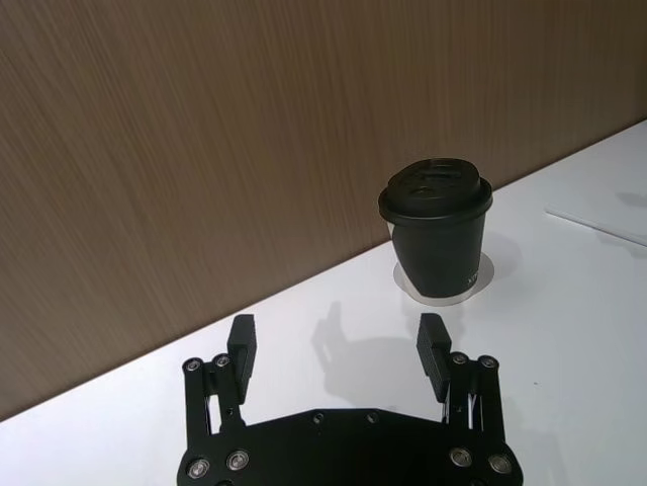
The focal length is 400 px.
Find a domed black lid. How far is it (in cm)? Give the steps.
Location: (437, 189)
Edges: (381, 194), (490, 186)
Apparent span = sqrt((490 - 381)^2 + (194 - 186)^2) = 109 px
Actual span: about 8.3 cm
Distance = focal length * actual span / apparent span = 400 * 8.3 / 109 = 30.5 cm
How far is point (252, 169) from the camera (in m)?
0.360
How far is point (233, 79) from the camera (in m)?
0.325
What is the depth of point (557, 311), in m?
0.313
